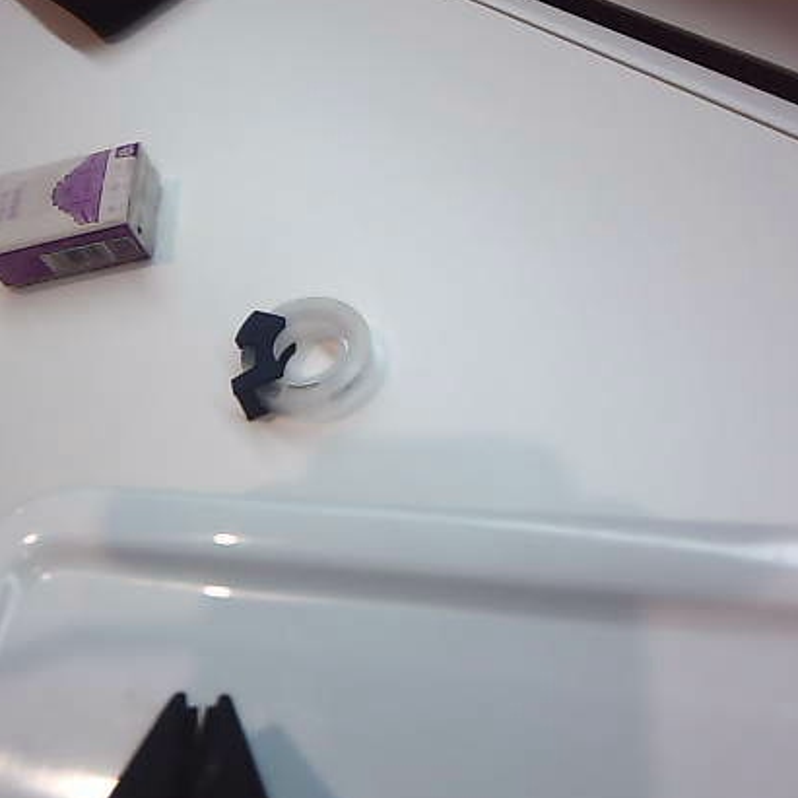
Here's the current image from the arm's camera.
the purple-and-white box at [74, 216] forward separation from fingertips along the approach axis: 0.309 m.
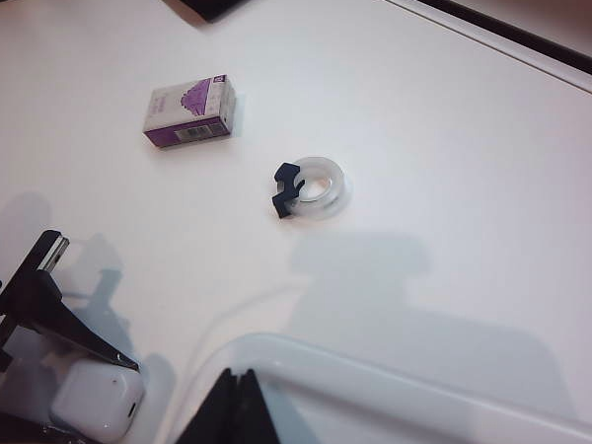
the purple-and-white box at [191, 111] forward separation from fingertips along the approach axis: 0.315 m.
